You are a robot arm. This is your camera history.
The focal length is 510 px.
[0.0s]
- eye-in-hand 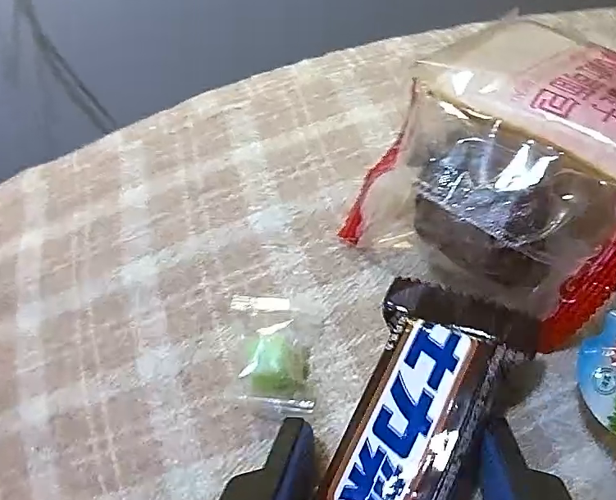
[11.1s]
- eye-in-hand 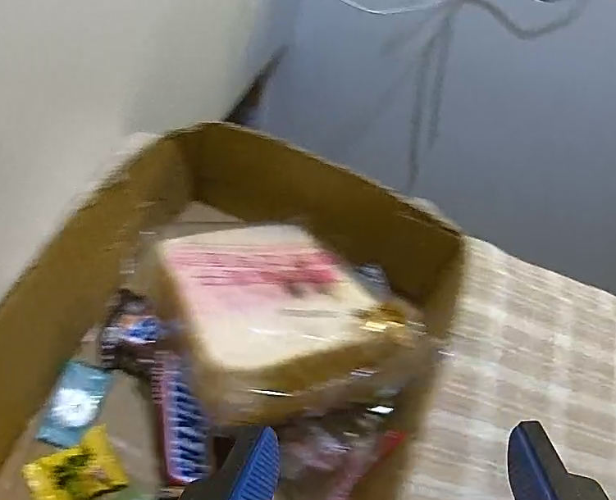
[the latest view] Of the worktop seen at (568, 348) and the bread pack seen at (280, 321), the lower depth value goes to the bread pack.
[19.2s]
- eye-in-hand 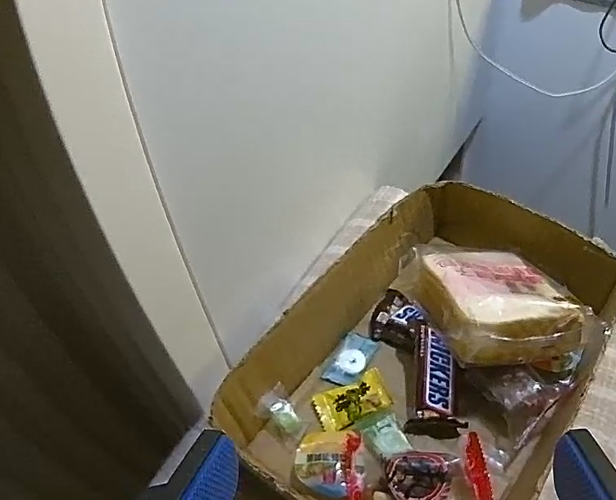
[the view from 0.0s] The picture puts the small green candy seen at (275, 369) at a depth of 13 cm.
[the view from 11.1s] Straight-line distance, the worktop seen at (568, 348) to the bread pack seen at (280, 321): 20 cm.
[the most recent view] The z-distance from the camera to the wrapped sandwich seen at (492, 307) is 27 cm.
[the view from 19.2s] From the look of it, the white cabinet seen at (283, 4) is 27 cm from the camera.
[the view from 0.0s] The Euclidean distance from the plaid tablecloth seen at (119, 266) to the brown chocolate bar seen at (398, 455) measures 12 cm.
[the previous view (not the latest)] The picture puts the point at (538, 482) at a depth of 7 cm.
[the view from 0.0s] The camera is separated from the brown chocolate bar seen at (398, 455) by 10 cm.
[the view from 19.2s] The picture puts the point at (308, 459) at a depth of 27 cm.
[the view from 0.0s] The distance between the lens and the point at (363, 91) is 21 cm.
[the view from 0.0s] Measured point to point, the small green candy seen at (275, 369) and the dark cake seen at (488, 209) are 7 cm apart.
